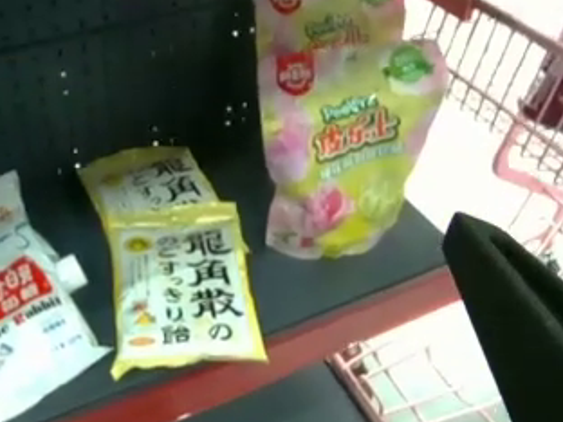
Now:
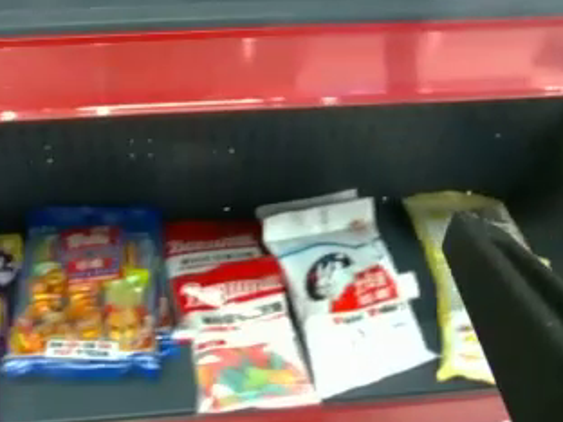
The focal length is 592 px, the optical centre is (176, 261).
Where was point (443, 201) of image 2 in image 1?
[121, 162]
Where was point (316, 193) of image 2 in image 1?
out of view
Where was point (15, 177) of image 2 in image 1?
out of view
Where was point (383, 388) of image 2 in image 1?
[47, 410]
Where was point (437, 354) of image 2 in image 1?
[110, 348]
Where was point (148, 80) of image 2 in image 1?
out of view
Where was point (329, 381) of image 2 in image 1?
out of view
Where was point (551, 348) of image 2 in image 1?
on the gripper
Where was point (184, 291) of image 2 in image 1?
out of view
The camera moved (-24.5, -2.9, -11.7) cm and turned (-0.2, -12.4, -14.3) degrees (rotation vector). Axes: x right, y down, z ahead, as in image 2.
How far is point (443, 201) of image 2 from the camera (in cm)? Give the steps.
Same point in image 1: (121, 162)
Lens distortion: small
Without the rotation = (121, 162) rotated by (0.2, 12.4, 14.3) degrees = (275, 165)
Shift in x = 275 - 443 = -168 px
Pixels from centre = 275 - 176 = 99 px
Depth = (focal length × move right - pixels from centre × move ahead) / shift = (592 × (-24.5) - 99 × (-11.7)) / (-168) = (-14504 - (-1158.3)) / (-168) = -13345.7 / (-168) = 79.4 cm
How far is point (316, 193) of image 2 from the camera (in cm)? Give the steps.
Same point in image 1: out of view, so can't triangulate
Depth by eye ≈ 78.4 cm
